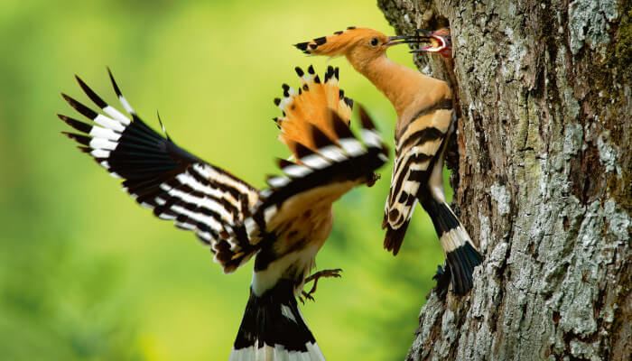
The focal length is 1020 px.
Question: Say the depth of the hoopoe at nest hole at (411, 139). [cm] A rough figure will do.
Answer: 90

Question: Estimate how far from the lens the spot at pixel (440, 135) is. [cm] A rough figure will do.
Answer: 90

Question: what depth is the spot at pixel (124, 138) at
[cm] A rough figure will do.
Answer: 98

